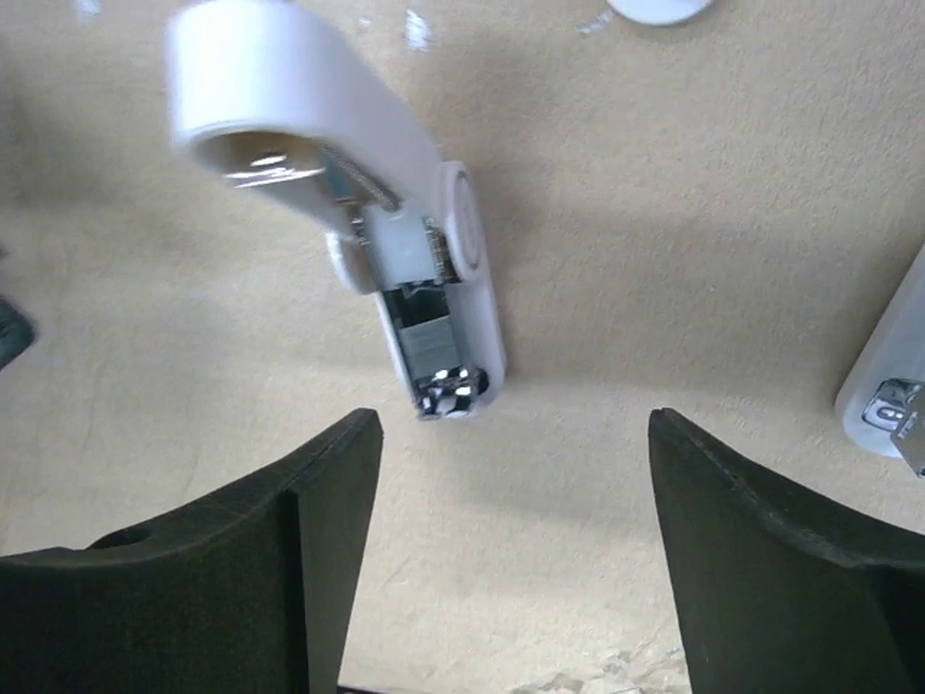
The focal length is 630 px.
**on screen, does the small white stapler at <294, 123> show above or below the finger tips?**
Above.

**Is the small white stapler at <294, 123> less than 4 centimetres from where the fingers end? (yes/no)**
No.

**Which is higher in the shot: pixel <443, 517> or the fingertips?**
The fingertips.

